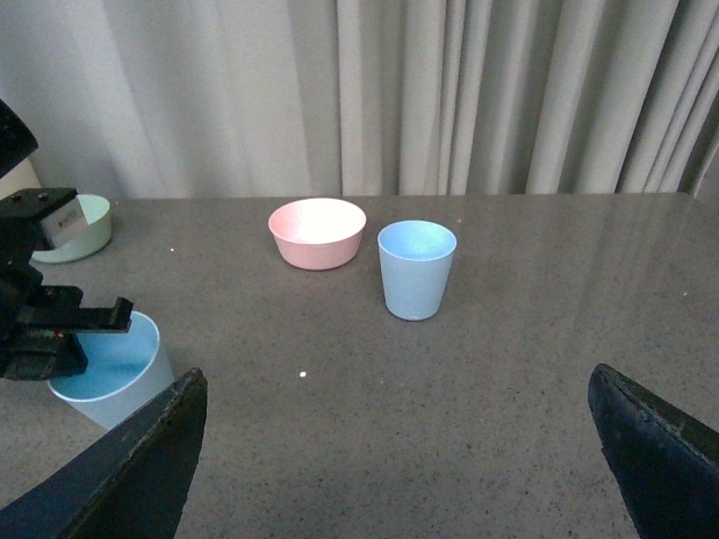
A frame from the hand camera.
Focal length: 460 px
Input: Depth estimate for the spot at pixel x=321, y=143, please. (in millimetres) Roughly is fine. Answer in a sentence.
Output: The camera is 693 millimeters from the spot at pixel x=321, y=143.
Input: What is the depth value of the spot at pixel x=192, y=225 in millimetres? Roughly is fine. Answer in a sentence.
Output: It's about 652 millimeters away.
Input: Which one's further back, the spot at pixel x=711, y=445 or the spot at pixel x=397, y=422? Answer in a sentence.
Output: The spot at pixel x=397, y=422, it's more distant.
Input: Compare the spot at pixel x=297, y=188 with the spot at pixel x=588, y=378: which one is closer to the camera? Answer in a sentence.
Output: The spot at pixel x=588, y=378 is the nearer one.
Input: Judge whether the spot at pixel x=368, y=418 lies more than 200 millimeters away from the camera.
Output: Yep
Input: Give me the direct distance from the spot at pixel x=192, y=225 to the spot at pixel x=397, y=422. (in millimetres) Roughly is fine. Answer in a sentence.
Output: The distance is about 430 millimeters.
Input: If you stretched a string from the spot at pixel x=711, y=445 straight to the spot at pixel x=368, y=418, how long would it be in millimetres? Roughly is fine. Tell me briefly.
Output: Roughly 319 millimeters in a straight line.
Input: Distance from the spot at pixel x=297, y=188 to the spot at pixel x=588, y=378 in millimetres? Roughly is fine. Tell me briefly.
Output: approx 497 millimeters
